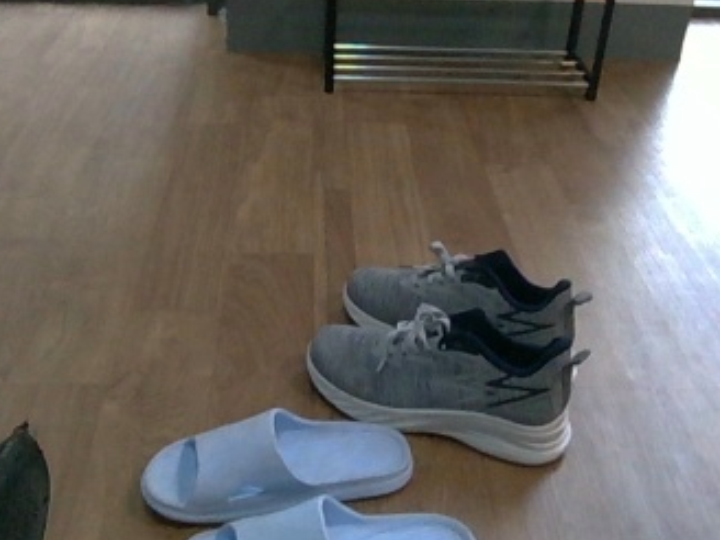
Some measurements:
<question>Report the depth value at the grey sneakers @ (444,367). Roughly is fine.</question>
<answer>77 cm.</answer>
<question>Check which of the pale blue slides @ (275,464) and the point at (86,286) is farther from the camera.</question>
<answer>The point at (86,286).</answer>
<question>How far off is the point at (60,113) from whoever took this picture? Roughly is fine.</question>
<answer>141 cm.</answer>
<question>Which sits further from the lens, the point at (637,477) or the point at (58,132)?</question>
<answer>The point at (58,132).</answer>
